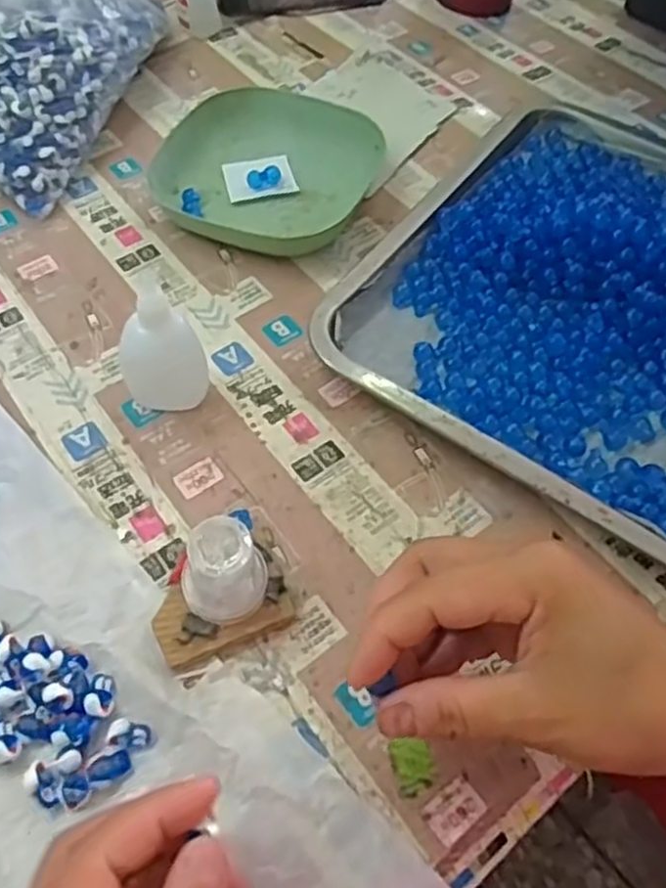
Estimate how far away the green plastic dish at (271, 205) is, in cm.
53.4
